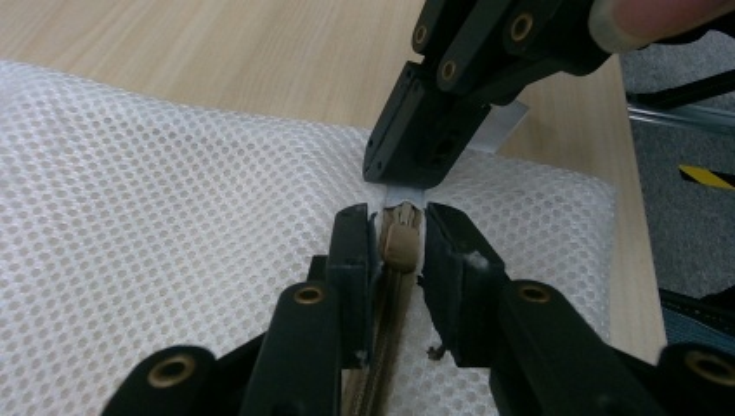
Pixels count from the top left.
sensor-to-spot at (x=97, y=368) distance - 9.9 cm
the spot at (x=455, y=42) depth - 8.7 cm
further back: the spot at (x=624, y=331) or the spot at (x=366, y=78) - The spot at (x=366, y=78)
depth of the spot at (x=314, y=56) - 16.9 cm
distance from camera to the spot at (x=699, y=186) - 97.9 cm
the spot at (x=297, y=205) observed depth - 12.4 cm
